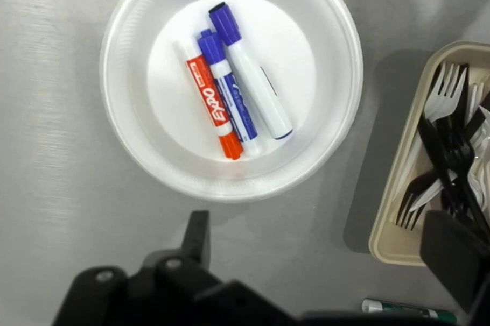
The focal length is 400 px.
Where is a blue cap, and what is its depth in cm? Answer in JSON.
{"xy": [221, 12], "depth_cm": 32.2}
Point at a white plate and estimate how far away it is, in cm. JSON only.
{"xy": [292, 16], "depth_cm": 33.6}
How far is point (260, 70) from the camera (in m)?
0.344
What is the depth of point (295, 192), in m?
0.417
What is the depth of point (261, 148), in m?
0.383
